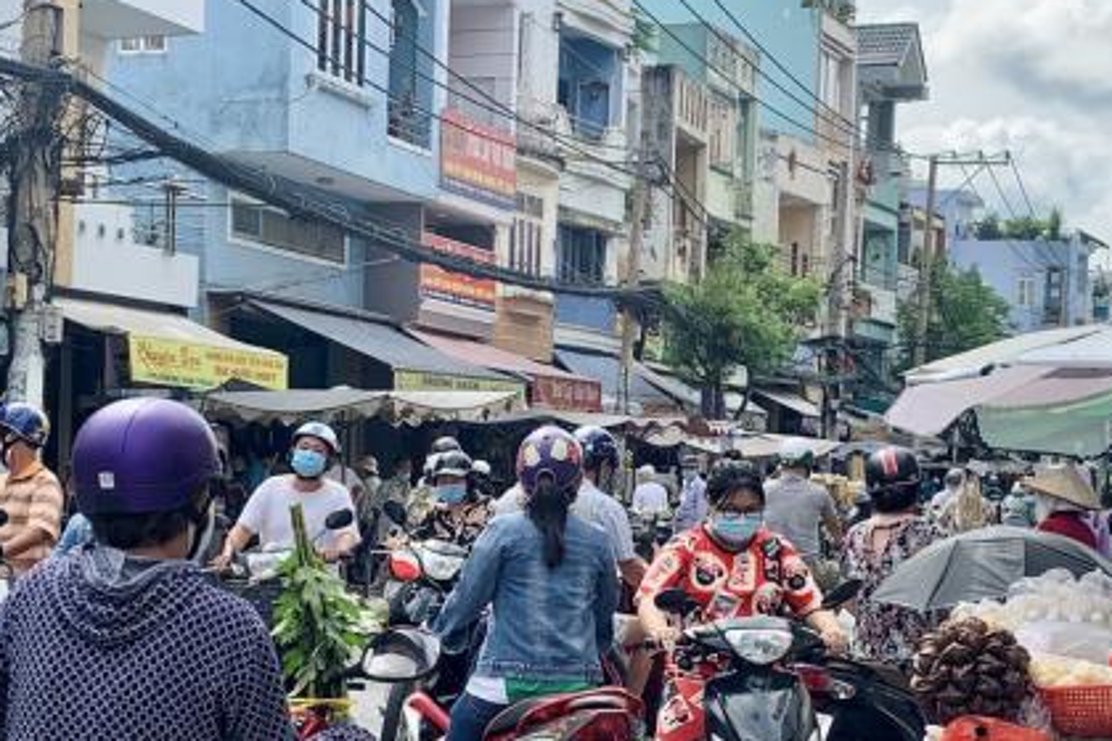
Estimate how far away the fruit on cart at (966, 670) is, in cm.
478.1
